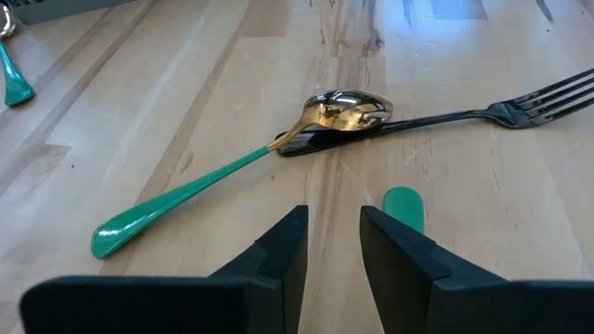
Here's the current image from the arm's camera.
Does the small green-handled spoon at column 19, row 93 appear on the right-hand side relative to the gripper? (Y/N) N
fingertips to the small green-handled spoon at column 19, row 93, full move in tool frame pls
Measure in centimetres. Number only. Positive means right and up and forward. [-25, 3, 16]
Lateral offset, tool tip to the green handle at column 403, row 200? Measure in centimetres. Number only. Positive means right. 4
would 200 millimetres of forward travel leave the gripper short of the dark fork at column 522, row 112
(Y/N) N
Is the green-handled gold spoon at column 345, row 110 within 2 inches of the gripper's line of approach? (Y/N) Y
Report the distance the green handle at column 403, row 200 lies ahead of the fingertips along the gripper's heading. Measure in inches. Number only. 2
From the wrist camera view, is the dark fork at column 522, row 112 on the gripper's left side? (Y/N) N
